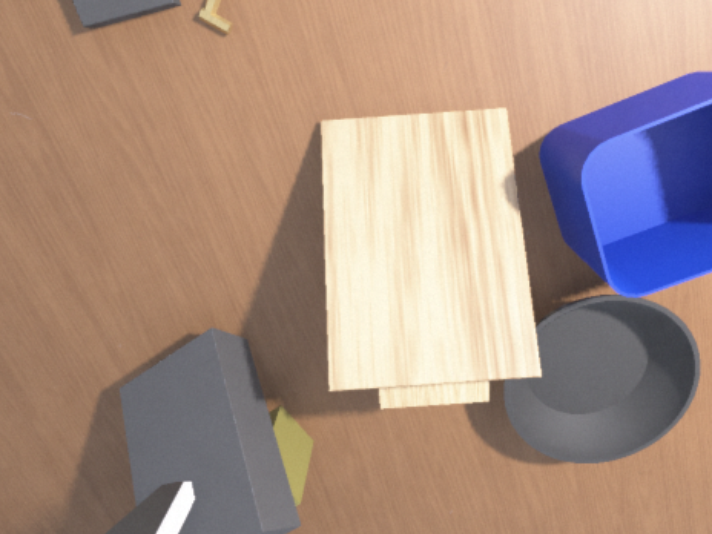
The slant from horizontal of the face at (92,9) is 0°.
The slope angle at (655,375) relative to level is 50°.
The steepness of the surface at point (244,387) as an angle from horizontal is 90°.
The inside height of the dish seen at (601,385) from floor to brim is 1.1in.
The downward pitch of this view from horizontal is 69°.
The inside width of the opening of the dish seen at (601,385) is 5.0in.
